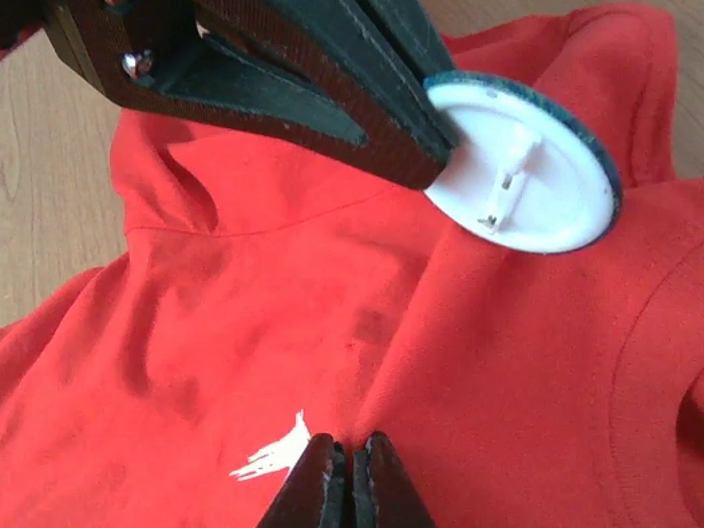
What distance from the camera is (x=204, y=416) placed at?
0.17 m

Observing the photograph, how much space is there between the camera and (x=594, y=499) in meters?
0.13

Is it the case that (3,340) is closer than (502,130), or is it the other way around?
(502,130)

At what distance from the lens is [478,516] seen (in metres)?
0.12

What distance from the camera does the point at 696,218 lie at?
0.467 feet

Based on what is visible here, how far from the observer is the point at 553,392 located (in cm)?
13.8

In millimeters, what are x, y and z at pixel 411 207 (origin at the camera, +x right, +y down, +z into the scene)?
(19, -18, 173)

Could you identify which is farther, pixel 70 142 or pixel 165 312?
pixel 70 142

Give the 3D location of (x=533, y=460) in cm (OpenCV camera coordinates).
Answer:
(4.6, 5.0, 13.2)

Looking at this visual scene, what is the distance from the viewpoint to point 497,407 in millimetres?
134

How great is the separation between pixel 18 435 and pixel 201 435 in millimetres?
73

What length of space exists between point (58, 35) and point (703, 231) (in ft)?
0.53

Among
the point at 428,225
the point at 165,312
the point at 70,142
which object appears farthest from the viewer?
the point at 70,142

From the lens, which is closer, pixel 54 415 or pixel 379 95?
pixel 379 95

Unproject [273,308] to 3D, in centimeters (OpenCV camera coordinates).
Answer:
(-2.7, 1.5, 17.9)

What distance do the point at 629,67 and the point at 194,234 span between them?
0.517 feet

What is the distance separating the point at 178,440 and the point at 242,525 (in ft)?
0.12

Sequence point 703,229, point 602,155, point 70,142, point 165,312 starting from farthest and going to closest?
1. point 70,142
2. point 165,312
3. point 703,229
4. point 602,155

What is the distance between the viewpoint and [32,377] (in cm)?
19.1

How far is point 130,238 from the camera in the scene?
0.20m

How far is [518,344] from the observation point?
140 mm

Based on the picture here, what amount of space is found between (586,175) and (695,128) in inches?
5.42

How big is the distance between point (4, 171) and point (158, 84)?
205mm
